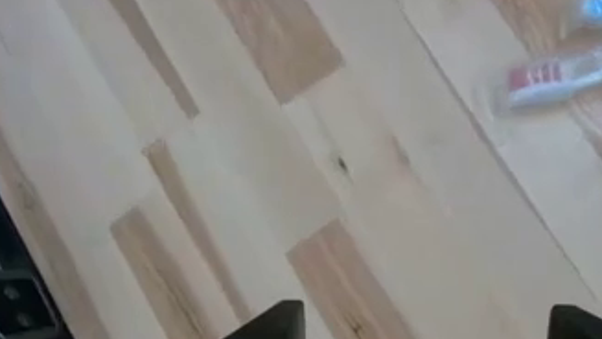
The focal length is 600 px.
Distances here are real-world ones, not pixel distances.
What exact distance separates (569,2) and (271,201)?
20.3cm

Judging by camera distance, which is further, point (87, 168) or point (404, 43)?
point (87, 168)

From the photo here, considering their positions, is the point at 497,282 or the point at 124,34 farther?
the point at 124,34

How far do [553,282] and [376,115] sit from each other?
0.446 ft

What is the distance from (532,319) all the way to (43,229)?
11.92 inches

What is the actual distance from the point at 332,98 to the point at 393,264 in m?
0.103

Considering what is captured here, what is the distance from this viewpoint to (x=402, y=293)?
1.063 feet

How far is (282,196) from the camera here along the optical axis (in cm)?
35.3

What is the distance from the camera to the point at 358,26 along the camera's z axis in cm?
35.8

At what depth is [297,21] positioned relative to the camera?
0.369 m

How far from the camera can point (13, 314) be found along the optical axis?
347 millimetres

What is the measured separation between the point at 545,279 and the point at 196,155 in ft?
0.709

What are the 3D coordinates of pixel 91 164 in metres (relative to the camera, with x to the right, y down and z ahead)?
(-0.130, -0.002, 0.392)

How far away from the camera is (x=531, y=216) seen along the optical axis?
31.2cm

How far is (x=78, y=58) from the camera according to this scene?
407mm

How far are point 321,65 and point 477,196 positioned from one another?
0.120 meters

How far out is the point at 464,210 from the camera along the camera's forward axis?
32.2cm

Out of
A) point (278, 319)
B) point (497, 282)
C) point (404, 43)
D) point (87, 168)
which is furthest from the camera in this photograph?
point (87, 168)

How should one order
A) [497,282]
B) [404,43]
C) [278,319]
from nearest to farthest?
[278,319] < [497,282] < [404,43]

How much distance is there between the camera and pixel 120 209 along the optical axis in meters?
0.381

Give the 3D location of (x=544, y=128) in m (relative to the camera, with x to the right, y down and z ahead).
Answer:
(0.134, -0.023, 0.318)

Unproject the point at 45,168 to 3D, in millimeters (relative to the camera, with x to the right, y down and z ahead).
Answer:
(-161, 1, 400)
